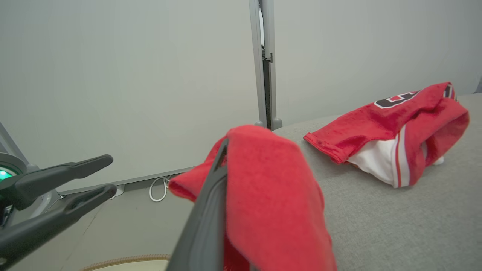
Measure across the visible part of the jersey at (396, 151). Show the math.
Physical size ≈ 13.3 cm
Edge pixels: (375, 101), (411, 185)
Size in pixels = √((411 − 375)² + (185 − 101)²) = 91 px
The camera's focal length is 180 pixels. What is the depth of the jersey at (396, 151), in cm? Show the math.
Distance = focal length × physical size ÷ size in pixels = 180 × 13.3 ÷ 91 = 26.3 cm
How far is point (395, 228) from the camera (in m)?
0.199
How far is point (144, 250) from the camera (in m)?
0.590
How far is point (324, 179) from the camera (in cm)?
28.7
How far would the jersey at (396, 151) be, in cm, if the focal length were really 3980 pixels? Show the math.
Distance = focal length × physical size ÷ size in pixels = 3980 × 13.3 ÷ 91 = 581.7 cm
